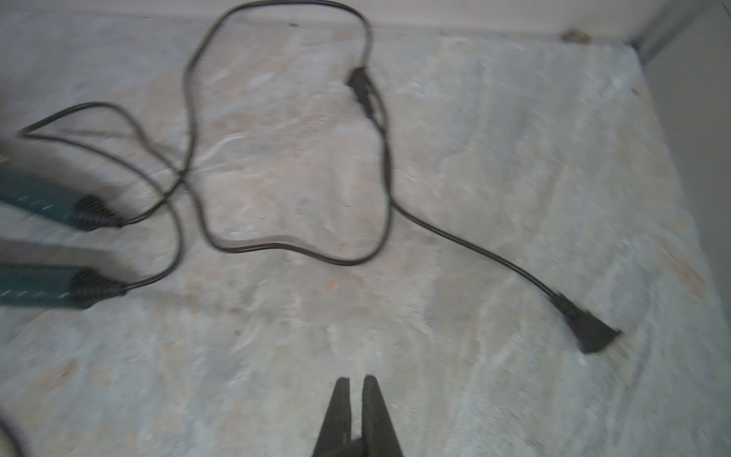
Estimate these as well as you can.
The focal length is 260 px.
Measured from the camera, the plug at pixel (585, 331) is 0.20 m away.
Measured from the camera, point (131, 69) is 0.31 m away.
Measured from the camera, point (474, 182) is 0.26 m away.
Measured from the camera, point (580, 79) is 0.30 m away.
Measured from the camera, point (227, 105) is 0.29 m away.
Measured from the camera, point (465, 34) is 0.33 m away.
